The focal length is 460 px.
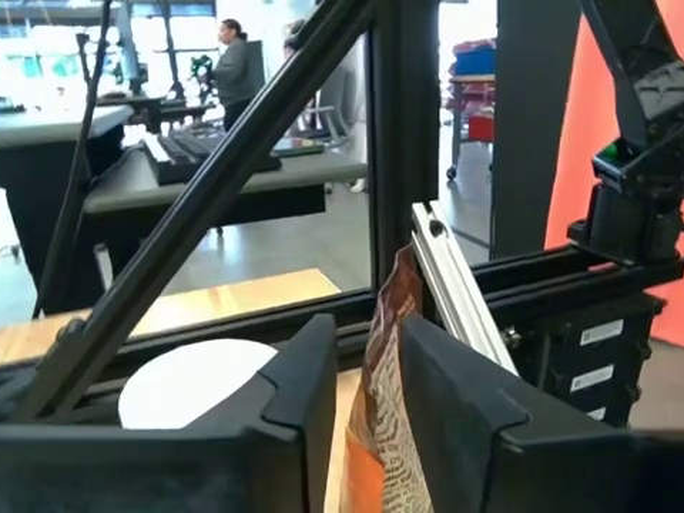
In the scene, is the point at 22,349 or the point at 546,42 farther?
the point at 546,42

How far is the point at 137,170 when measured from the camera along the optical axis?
655 millimetres

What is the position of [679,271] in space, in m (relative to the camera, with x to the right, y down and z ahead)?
(0.284, 0.013, 0.397)

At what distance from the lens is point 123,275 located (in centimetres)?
25.2

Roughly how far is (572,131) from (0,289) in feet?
9.281

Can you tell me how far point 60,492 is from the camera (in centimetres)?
3.5

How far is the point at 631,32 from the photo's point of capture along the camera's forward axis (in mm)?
358

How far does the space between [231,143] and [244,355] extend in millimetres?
155

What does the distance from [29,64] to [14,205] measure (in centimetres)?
414.0

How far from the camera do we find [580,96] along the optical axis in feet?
5.973

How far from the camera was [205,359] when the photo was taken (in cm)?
12.0

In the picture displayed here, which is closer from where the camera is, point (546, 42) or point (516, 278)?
point (516, 278)

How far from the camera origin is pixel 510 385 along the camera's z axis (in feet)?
0.231

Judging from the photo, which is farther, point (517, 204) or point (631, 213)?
point (517, 204)

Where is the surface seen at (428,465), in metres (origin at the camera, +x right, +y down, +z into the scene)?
(0.016, 0.039, 0.086)

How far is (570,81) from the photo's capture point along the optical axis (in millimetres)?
1919

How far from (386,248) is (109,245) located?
399mm

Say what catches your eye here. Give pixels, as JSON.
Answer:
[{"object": "packet", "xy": [381, 385]}]
